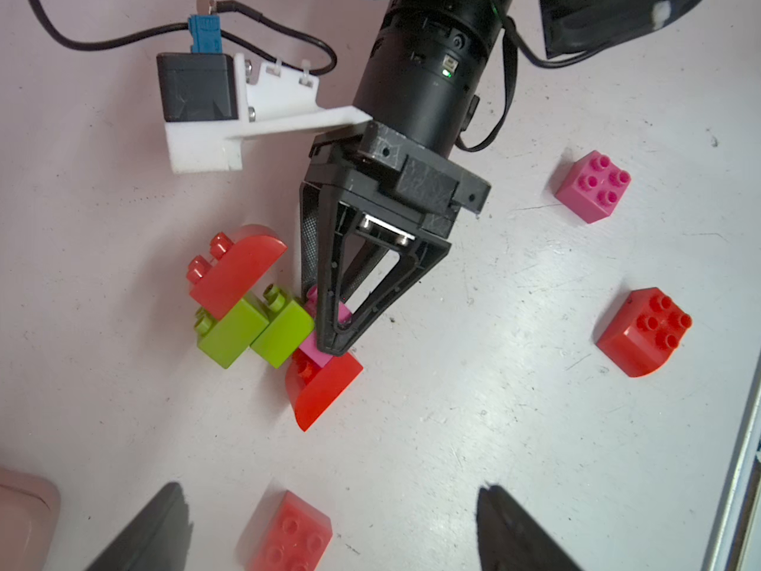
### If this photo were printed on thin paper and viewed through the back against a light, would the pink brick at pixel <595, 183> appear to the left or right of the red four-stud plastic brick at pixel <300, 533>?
Left.

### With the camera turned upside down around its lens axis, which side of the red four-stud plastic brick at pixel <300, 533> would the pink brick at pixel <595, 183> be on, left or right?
Left.

